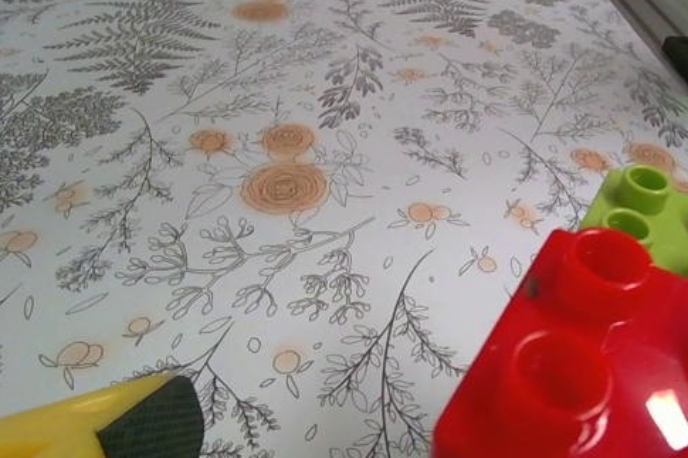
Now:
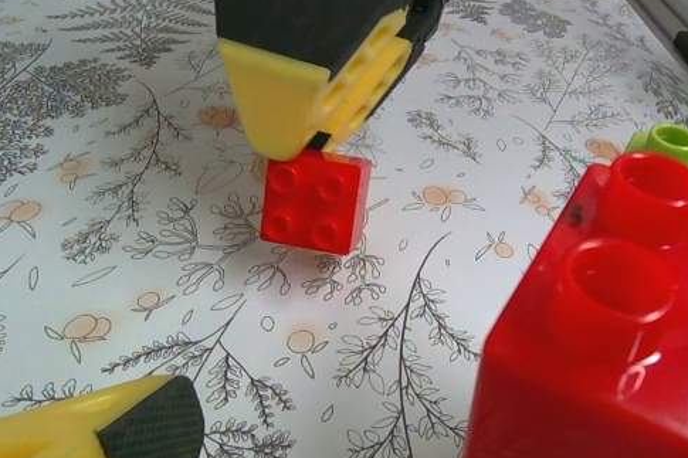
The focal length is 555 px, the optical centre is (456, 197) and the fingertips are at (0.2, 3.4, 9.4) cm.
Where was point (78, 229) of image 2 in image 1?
[72, 257]
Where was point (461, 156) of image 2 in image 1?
[447, 172]
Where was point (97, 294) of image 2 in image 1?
[89, 321]
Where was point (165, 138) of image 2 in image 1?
[157, 164]
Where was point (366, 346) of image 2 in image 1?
[350, 365]
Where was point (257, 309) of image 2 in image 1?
[244, 331]
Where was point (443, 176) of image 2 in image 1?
[428, 192]
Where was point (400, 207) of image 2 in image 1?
[386, 225]
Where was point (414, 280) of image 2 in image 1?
[398, 297]
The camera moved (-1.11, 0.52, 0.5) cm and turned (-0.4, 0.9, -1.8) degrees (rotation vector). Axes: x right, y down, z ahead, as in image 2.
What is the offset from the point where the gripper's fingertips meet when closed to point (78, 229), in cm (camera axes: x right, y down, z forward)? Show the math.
In image 1: (72, 257)
Lens distortion: small
With the camera's turn undone = (72, 257) rotated by (0.4, -0.9, 1.8) degrees = (58, 241)
Shift in x = 58 - 78 = -20 px
Pixels from centre = 58 - 456 = -398 px
Depth = (focal length * move right - pixels from centre * move ahead) / shift = (555 * (-1.11) - (-398) * 0.5) / (-20) = (-616.05 - (-199)) / (-20) = -417.05 / (-20) = 20.9 cm
Right of the camera: about -14.4 cm
Down from the camera: about 1.2 cm
From the fingertips = (right, down, depth) - fingertips = (-14.4, 1.2, 20.9) - (0.2, 3.4, 9.4) = (-14.6, -2.2, 11.5) cm
Between the fingers? no
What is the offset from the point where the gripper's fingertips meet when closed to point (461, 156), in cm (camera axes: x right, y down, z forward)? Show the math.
In image 1: (447, 172)
Lens distortion: small
With the camera's turn undone = (447, 172) rotated by (0.4, -0.9, 1.8) degrees = (439, 168)
Shift in x = 439 - 461 = -22 px
Pixels from centre = 439 - 456 = -17 px
Depth = (focal length * move right - pixels from centre * move ahead) / shift = (555 * (-1.11) - (-17) * 0.5) / (-22) = (-616.05 - (-8.5)) / (-22) = -607.55 / (-22) = 27.6 cm
Right of the camera = (x - centre x) * depth / focal length = (461 - 456) * 27.6 / 555 = 0.2 cm
Down from the camera = (y - centre y) * depth / focal length = (156 - 197) * 27.6 / 555 = -2.0 cm
From the fingertips = (right, down, depth) - fingertips = (0.2, -2.0, 27.6) - (0.2, 3.4, 9.4) = (0.0, -5.4, 18.2) cm
Between the fingers? no
